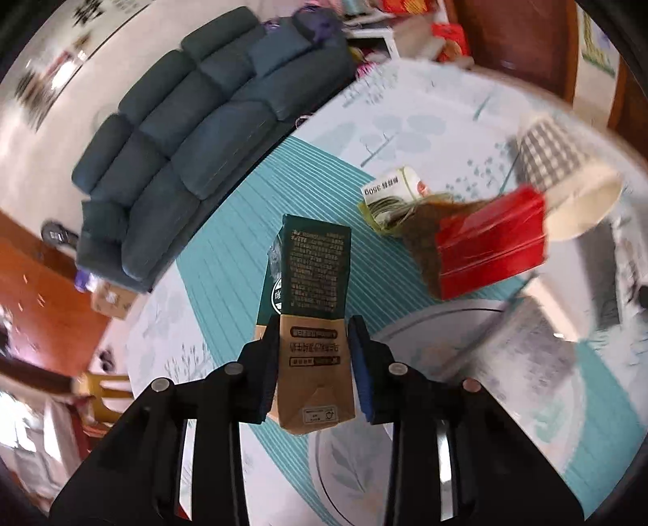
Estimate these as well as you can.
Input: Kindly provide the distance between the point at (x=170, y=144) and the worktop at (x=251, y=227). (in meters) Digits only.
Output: 1.662
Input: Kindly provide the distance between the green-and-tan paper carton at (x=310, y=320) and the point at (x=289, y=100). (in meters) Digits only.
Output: 1.491
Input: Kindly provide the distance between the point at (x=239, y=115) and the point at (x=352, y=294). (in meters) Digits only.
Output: 1.436
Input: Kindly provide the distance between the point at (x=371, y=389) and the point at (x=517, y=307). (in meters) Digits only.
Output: 0.132
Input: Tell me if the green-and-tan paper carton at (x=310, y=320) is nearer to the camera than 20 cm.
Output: Yes
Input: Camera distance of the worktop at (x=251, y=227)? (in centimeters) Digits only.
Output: 27.7
